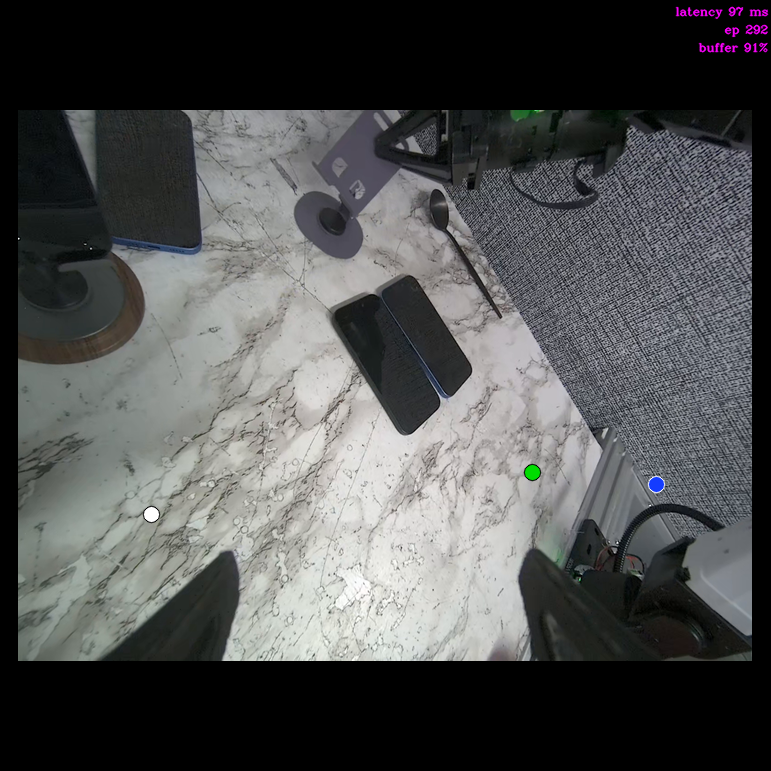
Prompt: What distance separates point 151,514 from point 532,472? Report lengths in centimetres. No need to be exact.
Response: 42 cm

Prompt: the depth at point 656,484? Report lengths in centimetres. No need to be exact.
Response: 58 cm

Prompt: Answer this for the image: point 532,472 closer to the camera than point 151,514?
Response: no

